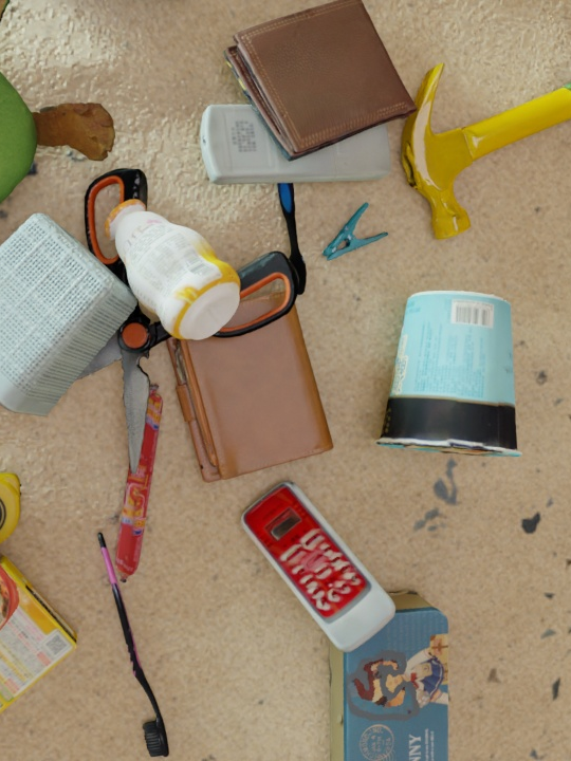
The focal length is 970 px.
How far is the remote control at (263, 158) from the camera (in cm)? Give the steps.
Edges: (199, 144), (389, 144)
True span across the view ~ 14.5 cm
Apparent span = 389 - 199 = 190 px
Distance = focal length * true span / apparent span = 970 * 14.5 / 190 = 74.0 cm
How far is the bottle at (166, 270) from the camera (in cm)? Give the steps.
Edges: (111, 211), (225, 325)
True span across the view ~ 11.3 cm
Apparent span = sqrt((225 - 111)**2 + (325 - 211)**2) = 161 px
Distance = focal length * true span / apparent span = 970 * 11.3 / 161 = 68.1 cm
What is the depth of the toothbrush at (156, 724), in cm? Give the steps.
Edges: (101, 532), (155, 757)
True span across the view ~ 18.1 cm
Apparent span = sqrt((155 - 101)**2 + (757 - 532)**2) = 231 px
Distance = focal length * true span / apparent span = 970 * 18.1 / 231 = 76.0 cm
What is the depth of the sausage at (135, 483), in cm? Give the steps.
Edges: (151, 387), (124, 580)
True span across the view ~ 15.1 cm
Apparent span = sqrt((151 - 124)**2 + (580 - 387)**2) = 195 px
Distance = focal length * true span / apparent span = 970 * 15.1 / 195 = 75.1 cm
